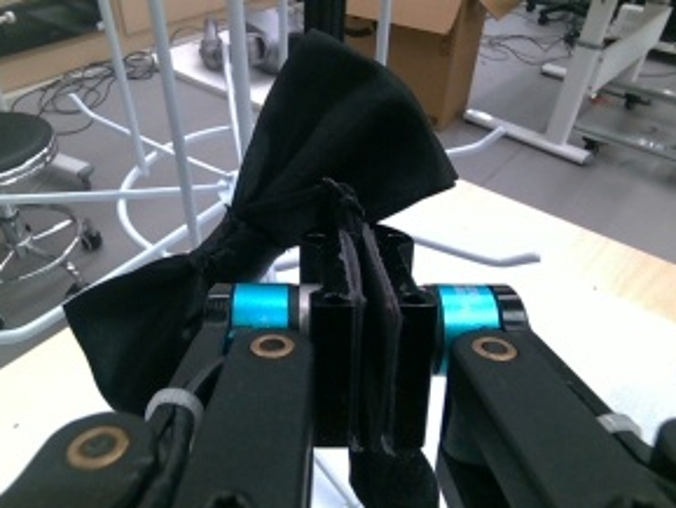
Query: Guess how far point (90, 59) is from the lens. Answer in mm. Answer in a sentence.
Result: The distance from the camera to point (90, 59) is 2369 millimetres.
Query: Estimate, in the real 3D scene, the distance from point (90, 59) to point (246, 228). Answer in mm. Answer in a sentence.
Result: The vector from point (90, 59) to point (246, 228) has a length of 2696 millimetres.
Query: Judging from the image, how far is point (349, 349) from point (588, 218), in mm? Answer in a sentence.
Result: A string stretched from point (349, 349) to point (588, 218) would measure 1771 millimetres.
